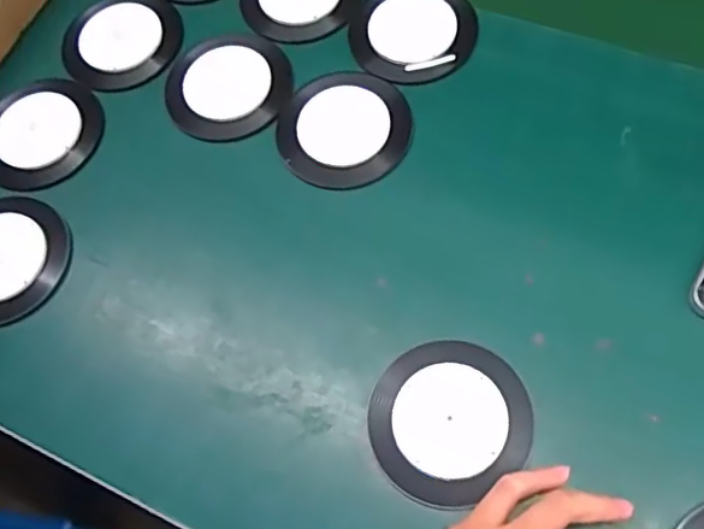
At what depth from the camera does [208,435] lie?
1.429 feet

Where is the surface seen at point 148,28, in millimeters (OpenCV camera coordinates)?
(-170, -197, 569)

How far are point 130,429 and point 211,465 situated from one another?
2.51 inches

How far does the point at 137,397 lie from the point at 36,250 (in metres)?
0.14

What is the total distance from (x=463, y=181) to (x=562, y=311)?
11.6cm

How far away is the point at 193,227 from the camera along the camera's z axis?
49.0 centimetres

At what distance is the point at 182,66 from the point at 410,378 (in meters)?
0.31

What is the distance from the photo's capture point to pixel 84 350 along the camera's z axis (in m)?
0.47

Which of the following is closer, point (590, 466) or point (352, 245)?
point (590, 466)

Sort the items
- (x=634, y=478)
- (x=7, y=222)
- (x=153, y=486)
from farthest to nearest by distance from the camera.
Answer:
(x=7, y=222), (x=153, y=486), (x=634, y=478)

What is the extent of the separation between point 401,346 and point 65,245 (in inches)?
10.21

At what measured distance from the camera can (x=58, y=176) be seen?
53.0 centimetres

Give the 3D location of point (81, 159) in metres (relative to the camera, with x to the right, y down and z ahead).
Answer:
(-0.212, -0.082, 0.534)

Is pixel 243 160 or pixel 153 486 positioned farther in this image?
pixel 243 160

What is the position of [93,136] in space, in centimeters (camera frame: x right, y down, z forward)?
(-20.5, -10.1, 53.9)

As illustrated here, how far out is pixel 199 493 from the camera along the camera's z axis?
42.5cm

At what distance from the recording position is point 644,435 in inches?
15.72

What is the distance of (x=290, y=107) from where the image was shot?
521mm

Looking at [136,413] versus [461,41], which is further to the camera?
[461,41]

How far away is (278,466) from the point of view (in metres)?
0.42

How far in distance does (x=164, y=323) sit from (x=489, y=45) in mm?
322

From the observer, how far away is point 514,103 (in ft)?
1.64

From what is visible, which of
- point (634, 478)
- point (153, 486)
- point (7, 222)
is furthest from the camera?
point (7, 222)
